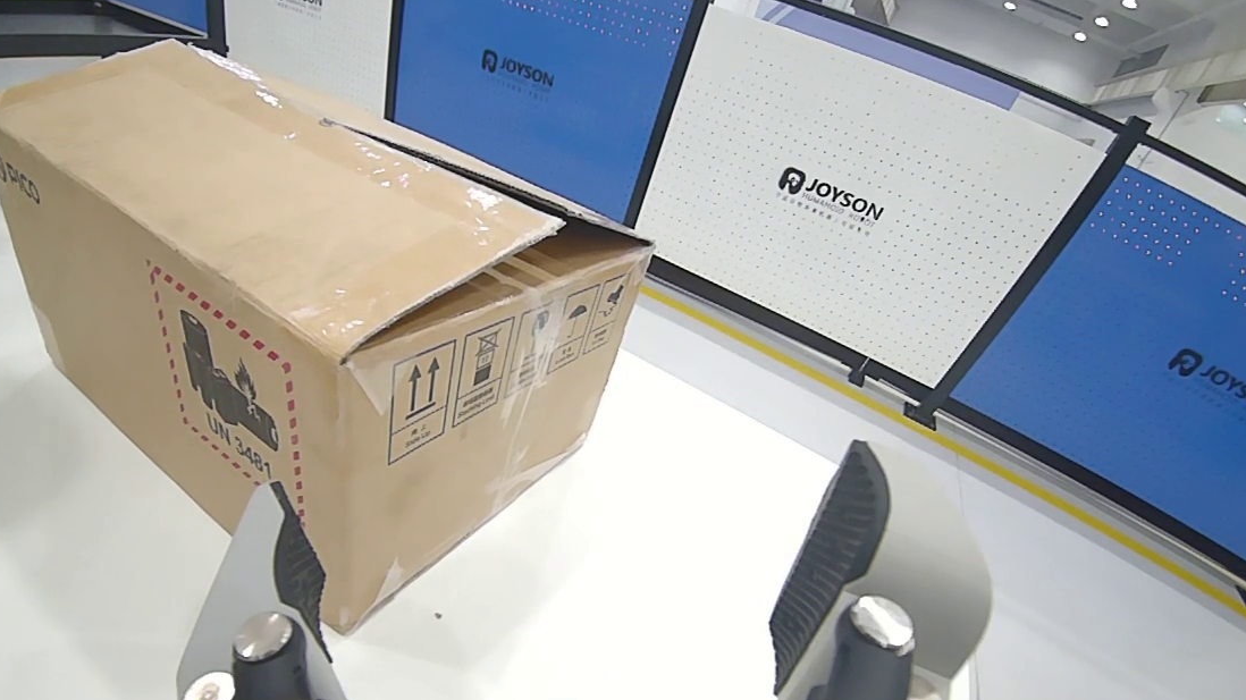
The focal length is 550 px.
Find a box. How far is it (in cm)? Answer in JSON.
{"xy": [250, 279], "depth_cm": 19.0}
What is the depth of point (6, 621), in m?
0.236
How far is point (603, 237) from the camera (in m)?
0.316
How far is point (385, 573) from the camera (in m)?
0.278
